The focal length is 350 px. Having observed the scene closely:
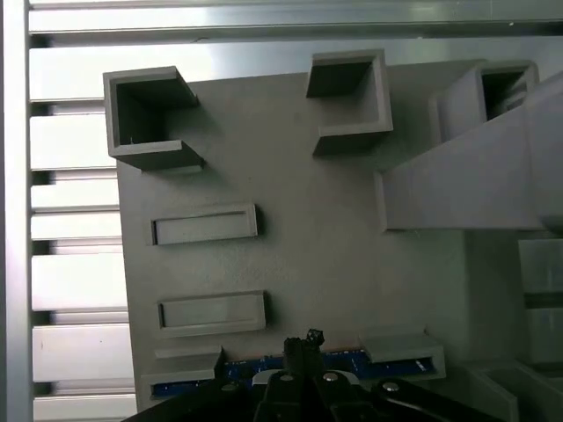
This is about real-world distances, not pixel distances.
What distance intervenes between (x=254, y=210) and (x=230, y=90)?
70 mm

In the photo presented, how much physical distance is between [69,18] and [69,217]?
11.6cm

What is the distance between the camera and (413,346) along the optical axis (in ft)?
0.555

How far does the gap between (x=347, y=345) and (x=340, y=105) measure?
0.429ft

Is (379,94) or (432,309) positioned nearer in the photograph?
(379,94)

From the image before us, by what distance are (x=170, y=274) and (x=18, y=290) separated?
0.089 meters

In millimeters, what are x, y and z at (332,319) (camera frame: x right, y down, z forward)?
(29, 56, 189)

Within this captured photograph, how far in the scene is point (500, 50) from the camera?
0.200 metres

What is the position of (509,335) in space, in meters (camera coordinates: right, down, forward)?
(0.127, 0.066, 0.191)

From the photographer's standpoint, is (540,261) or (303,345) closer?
(303,345)

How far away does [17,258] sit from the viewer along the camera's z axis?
0.196 meters

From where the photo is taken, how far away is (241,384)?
11.0cm

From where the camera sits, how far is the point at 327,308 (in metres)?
0.189

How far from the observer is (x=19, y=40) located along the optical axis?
0.200m

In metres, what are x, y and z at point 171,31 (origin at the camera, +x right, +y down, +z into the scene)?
(-0.063, -0.107, 0.200)

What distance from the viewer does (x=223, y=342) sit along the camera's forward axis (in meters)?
0.188

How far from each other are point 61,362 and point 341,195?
0.182 m

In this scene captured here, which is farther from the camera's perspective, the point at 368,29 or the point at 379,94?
the point at 368,29

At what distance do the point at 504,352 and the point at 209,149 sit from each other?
197 millimetres

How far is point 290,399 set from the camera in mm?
98

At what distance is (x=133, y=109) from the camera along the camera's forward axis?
0.556ft
